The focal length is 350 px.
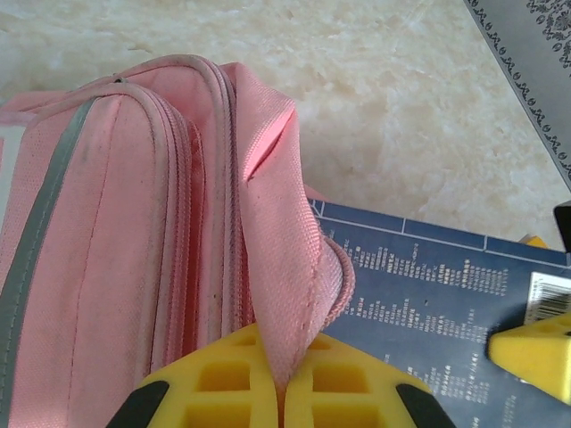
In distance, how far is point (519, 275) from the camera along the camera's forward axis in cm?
20.1

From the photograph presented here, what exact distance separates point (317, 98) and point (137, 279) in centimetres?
41.6

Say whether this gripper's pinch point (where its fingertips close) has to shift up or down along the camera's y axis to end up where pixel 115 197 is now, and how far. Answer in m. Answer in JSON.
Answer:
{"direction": "up", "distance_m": 0.043}

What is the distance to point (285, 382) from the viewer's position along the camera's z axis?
2.53 inches

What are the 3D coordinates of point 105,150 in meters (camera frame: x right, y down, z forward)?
(-0.076, -0.029, 0.153)

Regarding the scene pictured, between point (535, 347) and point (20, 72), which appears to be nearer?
point (535, 347)

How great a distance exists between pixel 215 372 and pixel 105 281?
0.304 feet

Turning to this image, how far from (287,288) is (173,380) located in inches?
1.11

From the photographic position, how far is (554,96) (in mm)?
636

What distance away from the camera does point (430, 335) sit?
0.653ft

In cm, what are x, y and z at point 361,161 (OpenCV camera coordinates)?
(11.3, -7.6, 48.2)

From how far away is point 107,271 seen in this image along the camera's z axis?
0.472 feet

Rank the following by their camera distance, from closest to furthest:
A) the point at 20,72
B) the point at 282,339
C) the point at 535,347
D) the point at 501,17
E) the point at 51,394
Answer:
the point at 282,339
the point at 51,394
the point at 535,347
the point at 20,72
the point at 501,17

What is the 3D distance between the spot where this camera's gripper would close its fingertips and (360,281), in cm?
11.8

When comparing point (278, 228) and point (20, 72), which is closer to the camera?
point (278, 228)

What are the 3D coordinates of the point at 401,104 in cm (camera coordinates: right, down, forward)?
(18.6, -17.1, 53.3)

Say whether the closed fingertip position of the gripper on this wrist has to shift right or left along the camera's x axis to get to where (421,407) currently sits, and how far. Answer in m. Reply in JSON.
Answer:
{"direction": "right", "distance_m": 0.022}

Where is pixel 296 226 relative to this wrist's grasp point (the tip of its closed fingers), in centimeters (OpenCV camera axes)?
(0.3, -3.2, -1.1)

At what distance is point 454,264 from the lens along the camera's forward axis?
0.203 meters

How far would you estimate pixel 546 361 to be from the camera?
0.179m

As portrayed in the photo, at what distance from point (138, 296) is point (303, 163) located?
13.58 inches

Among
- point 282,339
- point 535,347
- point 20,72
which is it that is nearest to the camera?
point 282,339

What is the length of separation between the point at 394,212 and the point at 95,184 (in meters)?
0.396

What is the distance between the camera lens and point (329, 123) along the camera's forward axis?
48.5 cm

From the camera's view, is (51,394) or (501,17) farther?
(501,17)

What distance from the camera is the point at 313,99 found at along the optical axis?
1.604 ft

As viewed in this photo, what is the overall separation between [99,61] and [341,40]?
34.4 cm
